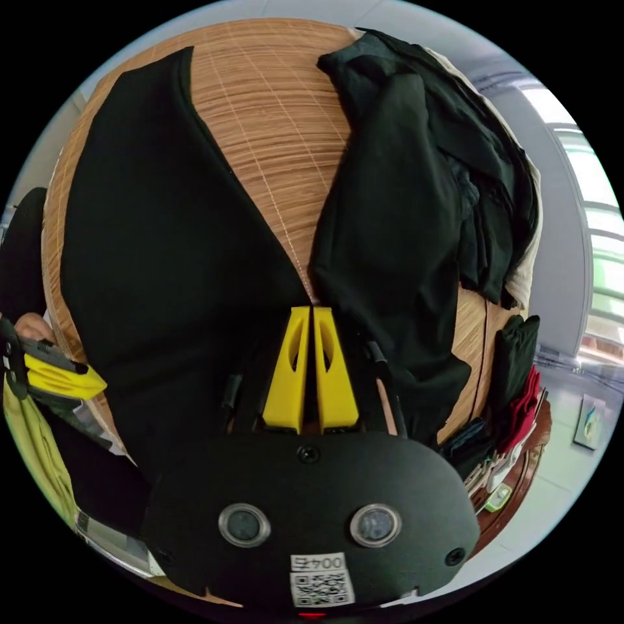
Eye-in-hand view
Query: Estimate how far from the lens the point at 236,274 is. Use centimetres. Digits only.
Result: 15.2
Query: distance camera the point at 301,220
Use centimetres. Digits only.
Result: 16.1
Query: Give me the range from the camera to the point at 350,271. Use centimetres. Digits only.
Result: 16.6
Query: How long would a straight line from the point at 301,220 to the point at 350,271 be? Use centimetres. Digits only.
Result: 6.8
